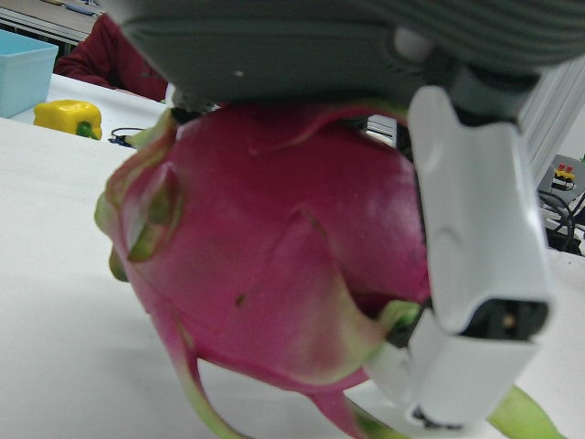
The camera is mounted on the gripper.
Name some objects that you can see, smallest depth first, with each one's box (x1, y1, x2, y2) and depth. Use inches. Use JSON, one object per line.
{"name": "yellow bell pepper", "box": [34, 100, 102, 140], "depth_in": 24.5}
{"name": "light blue plastic bin", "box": [0, 30, 58, 118], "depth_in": 26.5}

